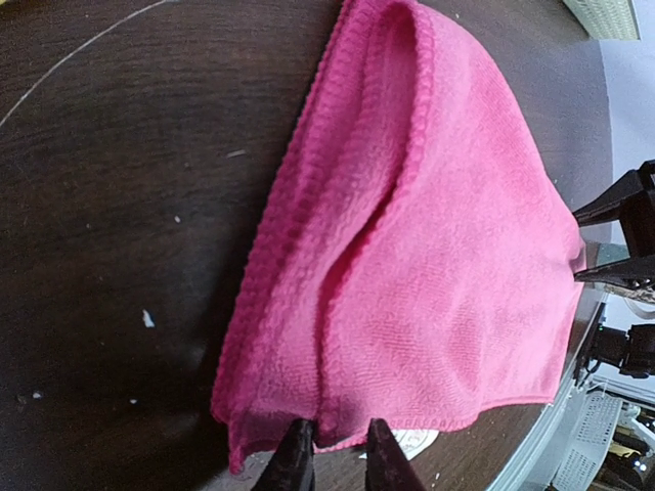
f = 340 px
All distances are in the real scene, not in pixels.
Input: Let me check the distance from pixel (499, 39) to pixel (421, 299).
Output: Roughly 16.1 centimeters
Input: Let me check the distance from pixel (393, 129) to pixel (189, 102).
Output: Roughly 4.9 centimeters
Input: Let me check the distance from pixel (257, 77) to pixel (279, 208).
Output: Roughly 3.5 centimeters
